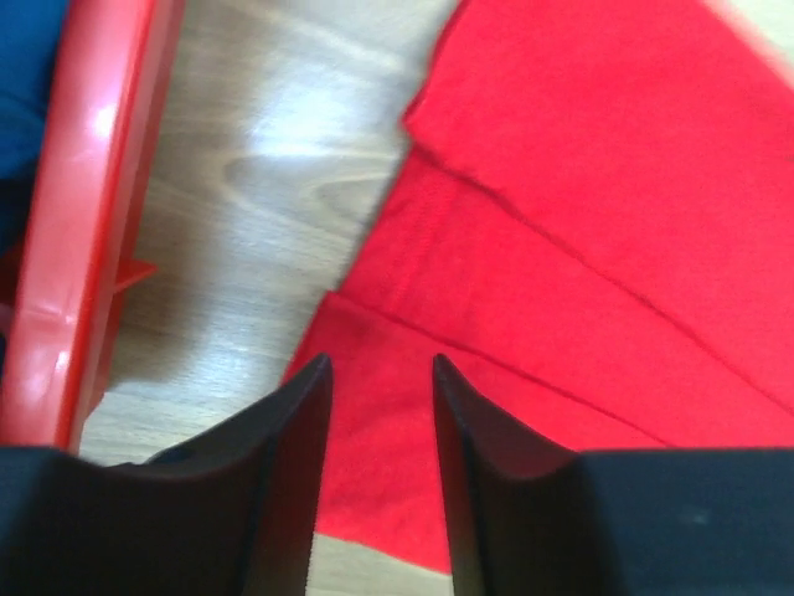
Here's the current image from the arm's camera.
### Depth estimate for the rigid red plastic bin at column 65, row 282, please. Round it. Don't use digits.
Ten centimetres.

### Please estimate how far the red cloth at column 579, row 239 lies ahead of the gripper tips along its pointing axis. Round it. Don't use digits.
Six centimetres.

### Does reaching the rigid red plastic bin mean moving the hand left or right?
Left.

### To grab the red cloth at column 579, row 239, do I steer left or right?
Right.

